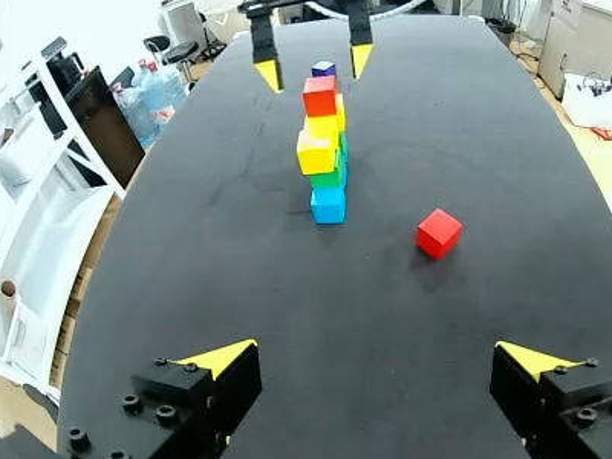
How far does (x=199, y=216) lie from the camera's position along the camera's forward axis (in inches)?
15.38

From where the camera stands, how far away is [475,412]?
0.198 m

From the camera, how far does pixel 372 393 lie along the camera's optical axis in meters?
0.231

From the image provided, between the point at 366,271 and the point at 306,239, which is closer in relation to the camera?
the point at 366,271

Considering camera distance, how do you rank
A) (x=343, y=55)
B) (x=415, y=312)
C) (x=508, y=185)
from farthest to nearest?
1. (x=343, y=55)
2. (x=508, y=185)
3. (x=415, y=312)

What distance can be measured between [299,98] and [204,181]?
0.687 feet

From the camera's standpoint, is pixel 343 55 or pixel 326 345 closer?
pixel 326 345

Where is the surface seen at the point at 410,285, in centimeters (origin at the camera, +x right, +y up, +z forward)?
(9.4, -5.1, 27.9)

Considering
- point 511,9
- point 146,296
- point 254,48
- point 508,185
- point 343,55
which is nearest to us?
point 254,48

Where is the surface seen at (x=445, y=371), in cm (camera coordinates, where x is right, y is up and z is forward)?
(10.9, -11.7, 22.6)

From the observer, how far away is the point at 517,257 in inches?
10.41

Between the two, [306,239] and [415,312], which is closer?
[415,312]

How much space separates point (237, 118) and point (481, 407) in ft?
1.688

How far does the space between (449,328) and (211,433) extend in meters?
0.230

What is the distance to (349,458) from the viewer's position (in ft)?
0.669

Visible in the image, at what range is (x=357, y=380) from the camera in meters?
0.241

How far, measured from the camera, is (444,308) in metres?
0.258

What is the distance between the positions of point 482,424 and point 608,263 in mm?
221

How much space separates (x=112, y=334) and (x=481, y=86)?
64.8 cm

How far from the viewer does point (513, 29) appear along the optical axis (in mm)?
1750

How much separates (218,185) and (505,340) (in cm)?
37.6

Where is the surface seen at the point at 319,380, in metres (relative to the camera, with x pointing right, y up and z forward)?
(0.006, -0.125, 0.248)

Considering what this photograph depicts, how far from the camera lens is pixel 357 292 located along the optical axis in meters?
0.287
